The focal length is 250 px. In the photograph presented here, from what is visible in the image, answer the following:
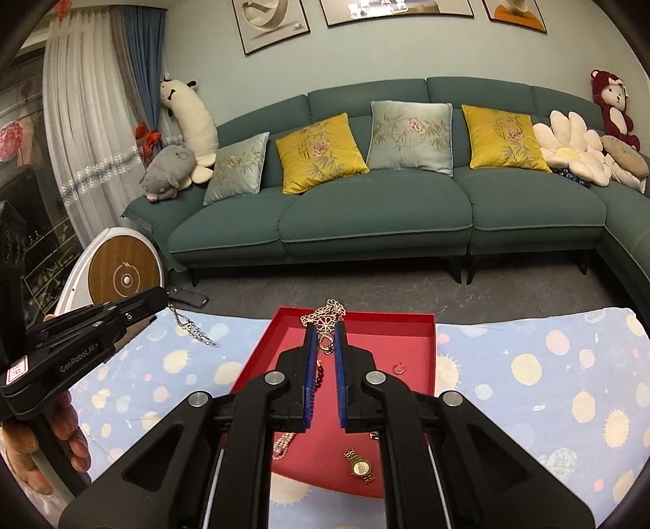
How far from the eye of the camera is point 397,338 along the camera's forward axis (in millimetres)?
350

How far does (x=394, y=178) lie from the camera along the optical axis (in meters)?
0.968

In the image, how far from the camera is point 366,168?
43.79 inches

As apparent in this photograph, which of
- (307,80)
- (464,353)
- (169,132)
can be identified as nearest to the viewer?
(464,353)

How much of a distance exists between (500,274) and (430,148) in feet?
2.092

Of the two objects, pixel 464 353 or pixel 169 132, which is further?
pixel 169 132

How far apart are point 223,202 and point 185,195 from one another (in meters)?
0.297

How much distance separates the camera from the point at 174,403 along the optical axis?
311 millimetres

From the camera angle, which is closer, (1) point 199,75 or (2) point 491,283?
(2) point 491,283

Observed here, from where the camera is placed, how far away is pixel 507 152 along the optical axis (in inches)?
32.18

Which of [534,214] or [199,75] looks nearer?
[534,214]

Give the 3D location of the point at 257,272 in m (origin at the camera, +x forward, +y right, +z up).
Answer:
(1.372, -0.376, -0.047)

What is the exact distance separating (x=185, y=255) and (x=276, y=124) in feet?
3.069

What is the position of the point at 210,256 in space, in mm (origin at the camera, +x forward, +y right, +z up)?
(1081, -534, 35)

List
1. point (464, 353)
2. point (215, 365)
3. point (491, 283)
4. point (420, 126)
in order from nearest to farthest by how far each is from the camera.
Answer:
point (464, 353) → point (215, 365) → point (491, 283) → point (420, 126)

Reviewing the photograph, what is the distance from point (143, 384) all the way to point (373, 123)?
136.3cm

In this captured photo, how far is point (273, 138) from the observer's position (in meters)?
1.339

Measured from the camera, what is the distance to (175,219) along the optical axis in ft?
3.960

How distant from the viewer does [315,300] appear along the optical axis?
1.077m

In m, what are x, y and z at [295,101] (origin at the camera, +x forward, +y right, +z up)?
(1.288, -0.181, 0.993)

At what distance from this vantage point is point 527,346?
26.1cm

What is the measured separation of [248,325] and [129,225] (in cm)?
137.6

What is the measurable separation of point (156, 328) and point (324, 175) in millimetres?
934
